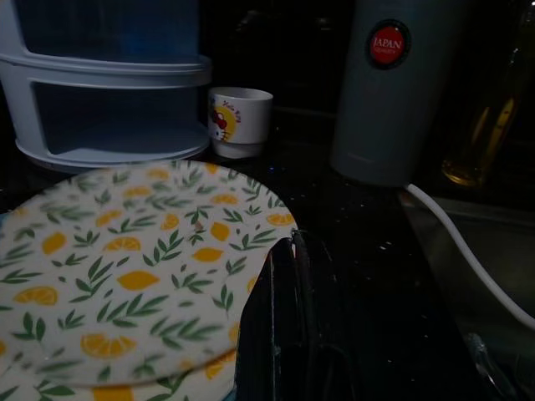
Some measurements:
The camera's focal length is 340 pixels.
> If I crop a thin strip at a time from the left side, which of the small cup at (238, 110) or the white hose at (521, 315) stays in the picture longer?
the white hose
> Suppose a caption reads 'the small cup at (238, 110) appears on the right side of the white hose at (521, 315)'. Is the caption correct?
no
